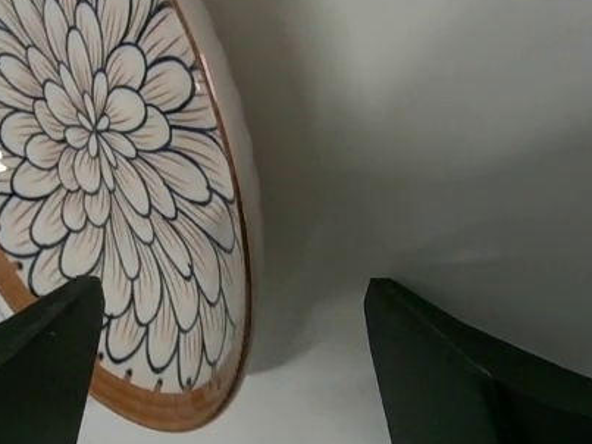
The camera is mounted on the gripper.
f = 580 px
| farther target (pixel column 516, row 341, pixel column 49, row 256) | Pixel column 49, row 256. |
| Euclidean pixel column 529, row 53–pixel column 193, row 196 | 11 centimetres. |
| farther-by pixel column 318, row 440 vs pixel column 529, row 53 | 9 centimetres. |
| camera-to-pixel column 193, row 196 distance | 19 centimetres. |
